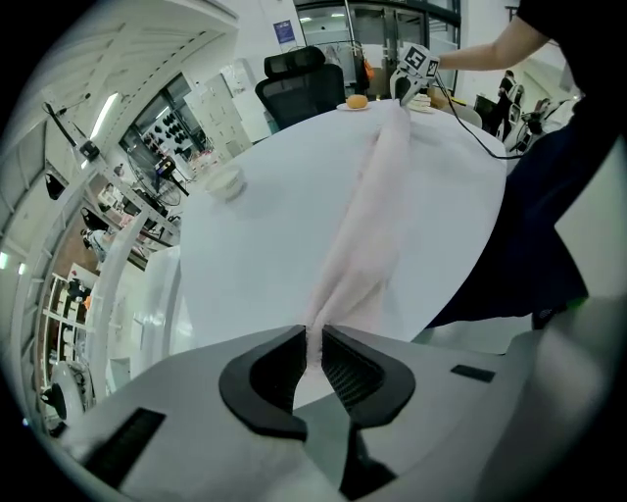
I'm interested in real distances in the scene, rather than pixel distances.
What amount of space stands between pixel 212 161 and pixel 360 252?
445.1 cm

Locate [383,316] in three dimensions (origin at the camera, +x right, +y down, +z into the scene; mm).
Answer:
(76, 70, 144)

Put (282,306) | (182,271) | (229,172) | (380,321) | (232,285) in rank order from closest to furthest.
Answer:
(380,321), (282,306), (232,285), (182,271), (229,172)

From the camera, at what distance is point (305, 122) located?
1.556ft

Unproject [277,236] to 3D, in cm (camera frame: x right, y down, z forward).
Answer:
(-5.5, -2.3, 22.4)

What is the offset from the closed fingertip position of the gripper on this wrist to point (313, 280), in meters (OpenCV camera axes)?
(-0.007, -0.018, 0.067)

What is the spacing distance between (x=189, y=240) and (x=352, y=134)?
498mm

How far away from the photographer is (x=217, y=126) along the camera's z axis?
2.24 metres

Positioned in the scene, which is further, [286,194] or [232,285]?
[286,194]

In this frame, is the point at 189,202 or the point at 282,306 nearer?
the point at 282,306

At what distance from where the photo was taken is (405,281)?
15.5 cm

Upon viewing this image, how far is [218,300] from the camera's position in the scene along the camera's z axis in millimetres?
196

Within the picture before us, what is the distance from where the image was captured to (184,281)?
23.1cm

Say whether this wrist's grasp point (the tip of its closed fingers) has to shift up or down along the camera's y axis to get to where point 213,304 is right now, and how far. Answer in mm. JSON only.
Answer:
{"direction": "down", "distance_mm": 28}

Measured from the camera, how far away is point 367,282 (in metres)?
0.15

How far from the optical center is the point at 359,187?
0.23m

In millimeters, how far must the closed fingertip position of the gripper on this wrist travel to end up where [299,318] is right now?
60

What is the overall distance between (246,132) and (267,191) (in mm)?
3511

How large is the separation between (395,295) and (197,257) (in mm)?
339

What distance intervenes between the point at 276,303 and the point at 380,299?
12.3cm

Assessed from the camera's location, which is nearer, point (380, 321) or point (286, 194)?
point (380, 321)

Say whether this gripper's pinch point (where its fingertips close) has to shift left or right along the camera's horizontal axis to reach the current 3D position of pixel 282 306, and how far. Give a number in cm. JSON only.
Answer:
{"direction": "left", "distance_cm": 4.5}

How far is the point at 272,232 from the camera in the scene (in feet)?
0.75

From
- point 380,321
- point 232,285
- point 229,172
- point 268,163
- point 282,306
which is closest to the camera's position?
point 380,321

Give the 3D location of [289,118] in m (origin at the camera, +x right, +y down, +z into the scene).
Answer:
(-0.142, -0.804, 0.705)

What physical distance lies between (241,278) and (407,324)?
0.22 metres

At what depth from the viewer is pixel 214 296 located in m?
0.20
